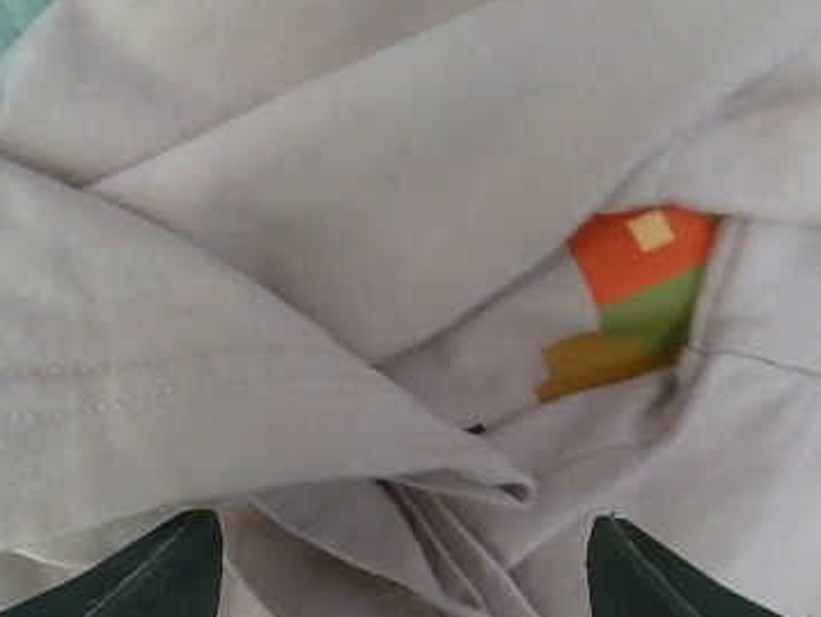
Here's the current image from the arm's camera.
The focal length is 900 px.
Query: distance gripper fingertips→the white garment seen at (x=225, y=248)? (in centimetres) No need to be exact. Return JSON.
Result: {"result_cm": 6}
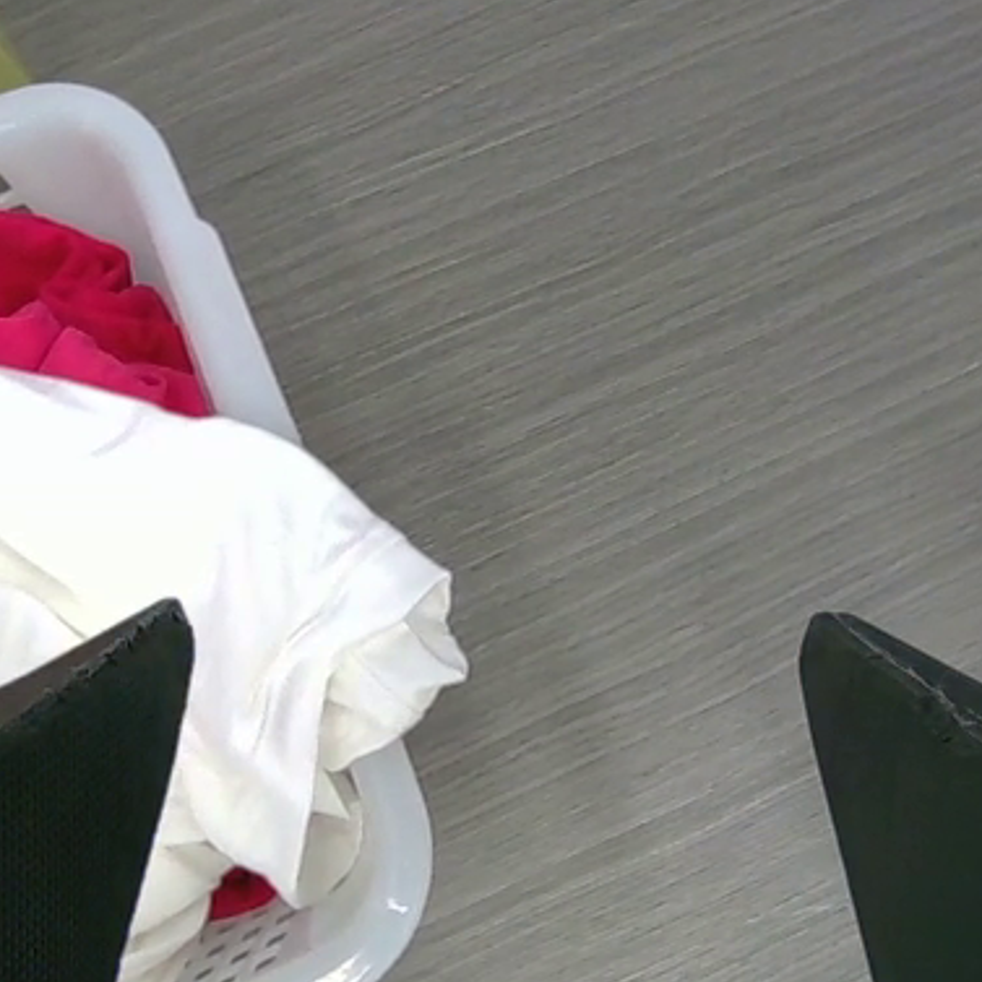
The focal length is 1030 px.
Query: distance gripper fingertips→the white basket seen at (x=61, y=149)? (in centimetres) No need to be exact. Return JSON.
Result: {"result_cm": 23}
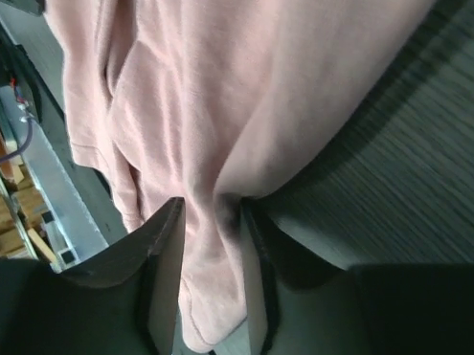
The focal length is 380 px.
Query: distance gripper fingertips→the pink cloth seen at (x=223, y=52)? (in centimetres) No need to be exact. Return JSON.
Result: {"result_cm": 6}
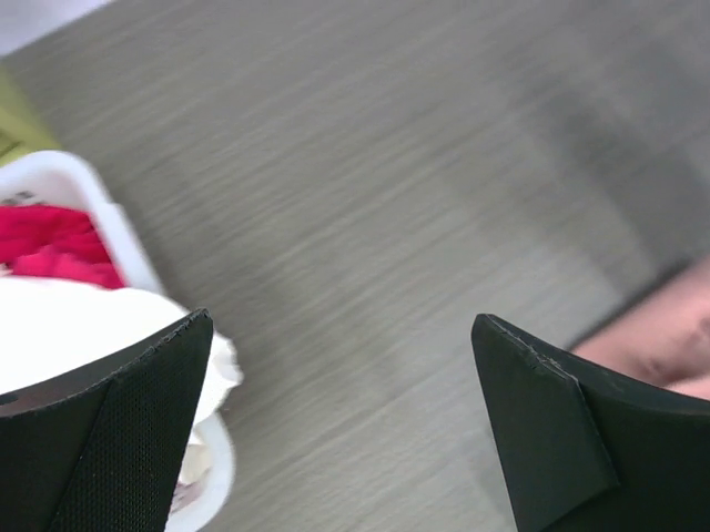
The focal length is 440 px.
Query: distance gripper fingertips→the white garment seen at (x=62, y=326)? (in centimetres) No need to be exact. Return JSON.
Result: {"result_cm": 19}
